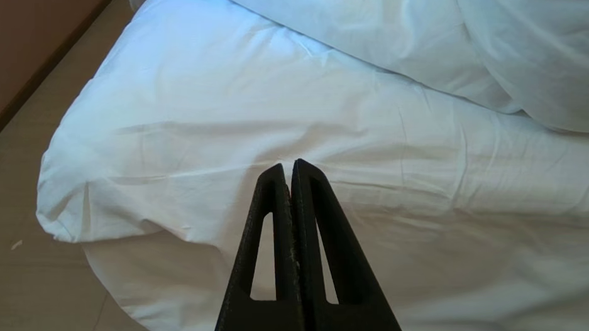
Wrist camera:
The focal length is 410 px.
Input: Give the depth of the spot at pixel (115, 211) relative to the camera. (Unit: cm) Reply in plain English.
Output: Relative to the camera, the spot at pixel (115, 211) sits at a depth of 37 centimeters.
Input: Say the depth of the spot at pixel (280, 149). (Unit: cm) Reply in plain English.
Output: The picture puts the spot at pixel (280, 149) at a depth of 38 centimeters.
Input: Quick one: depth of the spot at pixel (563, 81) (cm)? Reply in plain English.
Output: The spot at pixel (563, 81) lies at roughly 34 centimeters from the camera.
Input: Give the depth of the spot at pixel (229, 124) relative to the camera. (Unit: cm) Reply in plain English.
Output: Along the camera's viewing axis, the spot at pixel (229, 124) is 39 centimeters out.
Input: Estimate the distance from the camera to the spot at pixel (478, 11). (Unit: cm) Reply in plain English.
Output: The camera is separated from the spot at pixel (478, 11) by 37 centimeters.
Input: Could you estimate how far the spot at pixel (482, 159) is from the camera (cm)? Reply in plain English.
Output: The depth of the spot at pixel (482, 159) is 38 centimeters.
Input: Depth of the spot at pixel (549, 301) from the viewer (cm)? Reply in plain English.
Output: The range from the camera to the spot at pixel (549, 301) is 44 centimeters.
